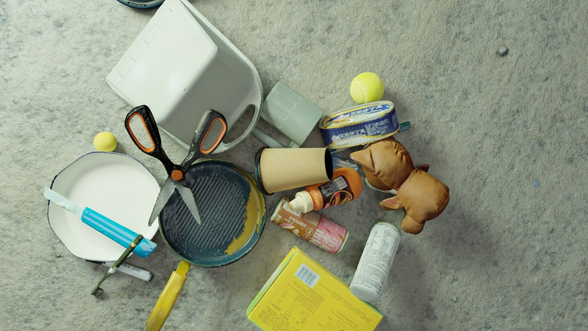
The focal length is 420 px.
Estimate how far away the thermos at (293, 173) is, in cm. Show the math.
Edges: (255, 170), (332, 170)
Actual size parallel to the image plane ≈ 14.3 cm
Size in the image = 332 - 255 = 77 px
Distance from the camera = focal length · actual size / size in the image = 420 · 14.3 / 77 = 78.0 cm
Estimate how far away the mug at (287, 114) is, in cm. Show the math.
Edges: (301, 95), (267, 146)
Actual size parallel to the image plane ≈ 11.8 cm
Size in the image = √((301 - 267)² + (146 - 95)²) = 61 px
Distance from the camera = focal length · actual size / size in the image = 420 · 11.8 / 61 = 81.2 cm
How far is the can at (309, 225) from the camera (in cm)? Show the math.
Edges: (275, 207), (345, 244)
Actual size parallel to the image plane ≈ 15.2 cm
Size in the image = √((345 - 275)² + (244 - 207)²) = 79 px
Distance from the camera = focal length · actual size / size in the image = 420 · 15.2 / 79 = 80.8 cm
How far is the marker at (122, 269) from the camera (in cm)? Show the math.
Edges: (87, 260), (149, 281)
Actual size parallel to the image plane ≈ 12.5 cm
Size in the image = √((149 - 87)² + (281 - 260)²) = 65 px
Distance from the camera = focal length · actual size / size in the image = 420 · 12.5 / 65 = 80.8 cm
